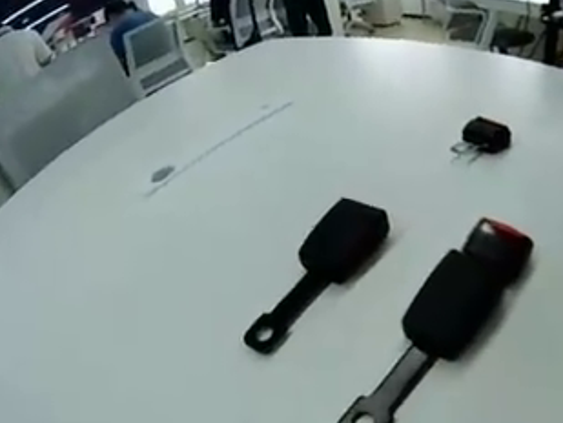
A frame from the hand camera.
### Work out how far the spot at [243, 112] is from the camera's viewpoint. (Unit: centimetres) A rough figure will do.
66 centimetres or so.

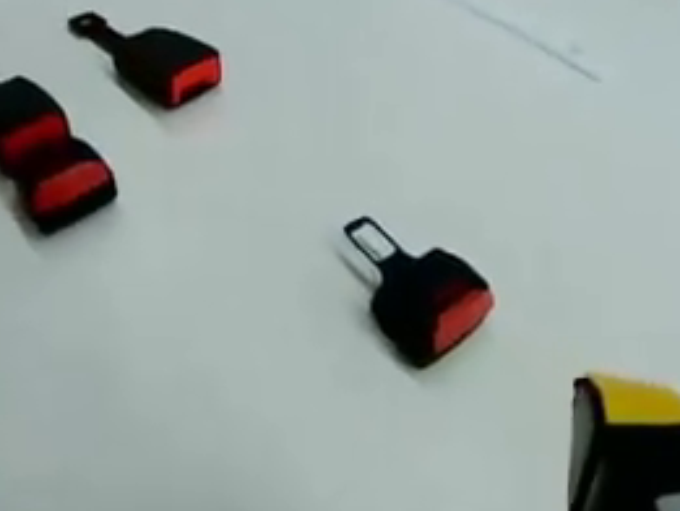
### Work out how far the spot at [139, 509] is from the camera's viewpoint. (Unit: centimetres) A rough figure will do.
20 centimetres or so.

